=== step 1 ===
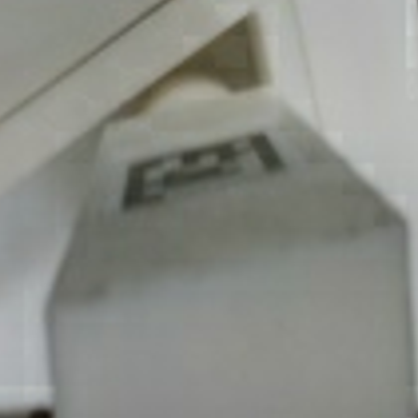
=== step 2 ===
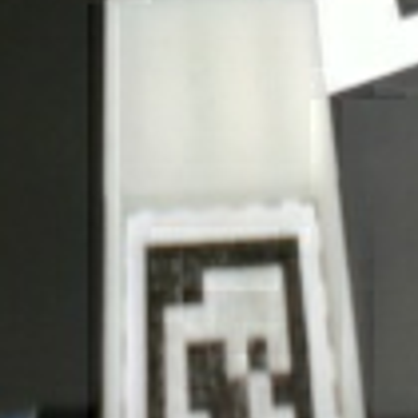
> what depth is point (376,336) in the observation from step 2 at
about 19.7cm
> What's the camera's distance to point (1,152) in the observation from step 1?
about 11.7cm
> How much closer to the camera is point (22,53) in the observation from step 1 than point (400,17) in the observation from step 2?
10.5cm
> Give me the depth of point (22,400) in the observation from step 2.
about 17.1cm
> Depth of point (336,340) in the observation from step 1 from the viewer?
about 6.5cm
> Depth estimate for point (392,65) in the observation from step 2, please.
about 21.5cm
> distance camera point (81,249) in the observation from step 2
about 18.2cm
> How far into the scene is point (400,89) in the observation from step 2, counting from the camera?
about 21.4cm
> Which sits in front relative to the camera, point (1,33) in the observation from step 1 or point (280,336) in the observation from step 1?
point (280,336) in the observation from step 1
